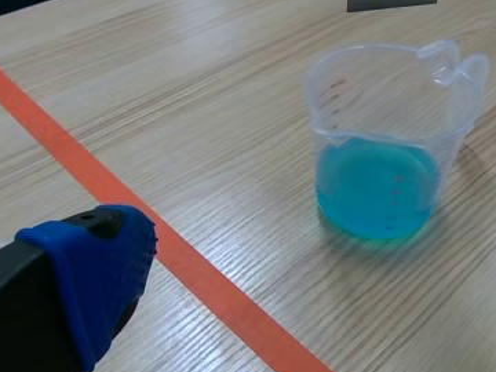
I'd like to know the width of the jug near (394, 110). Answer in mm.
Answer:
around 78 millimeters
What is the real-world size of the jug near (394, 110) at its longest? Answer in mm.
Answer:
around 113 millimeters
